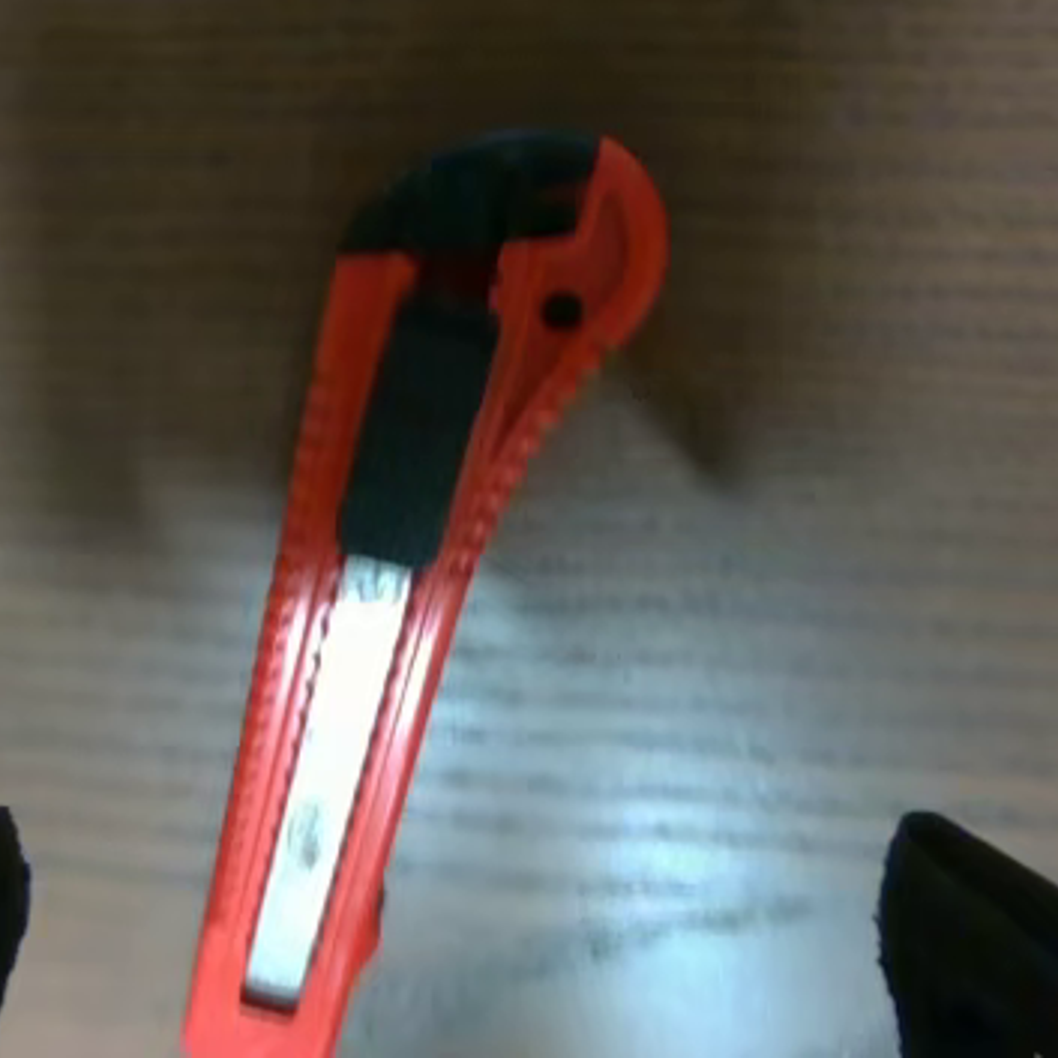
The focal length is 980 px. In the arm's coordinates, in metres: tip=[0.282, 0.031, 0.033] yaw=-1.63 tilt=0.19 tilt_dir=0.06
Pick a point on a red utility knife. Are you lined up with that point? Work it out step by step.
Red utility knife: at (502, 259)
Going straight down, the gripper lands at: (439, 700)
Offset right in the image ≈ 0.007 m
Offset up in the image ≈ 0.057 m
Image right, in the arm's axes = (cos(yaw), sin(yaw)) = (cos(-1.63), sin(-1.63)) = (-0.059, -0.998)
Image up, in the arm's axes = (-sin(yaw), cos(yaw)) = (0.998, -0.059)
Move = offset right × image right + offset up × image up = 0.007 × (-0.059, -0.998) + 0.057 × (0.998, -0.059) = (0.056, -0.010) m
Target = tip + move = (0.282, 0.031) + (0.056, -0.010) = (0.338, 0.021) m
Length of the move = √(0.056² + (-0.010)²) = 0.057 m
Lined up (within 0.02 m)? 0.057 ≥ 0.02, so no
